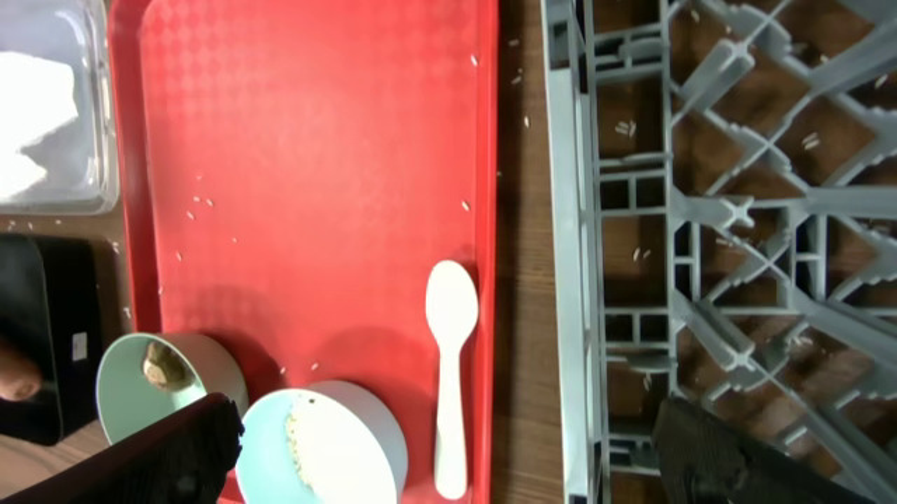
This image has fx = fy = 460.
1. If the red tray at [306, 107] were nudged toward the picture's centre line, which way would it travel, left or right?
Right.
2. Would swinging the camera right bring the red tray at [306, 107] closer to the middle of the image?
No.
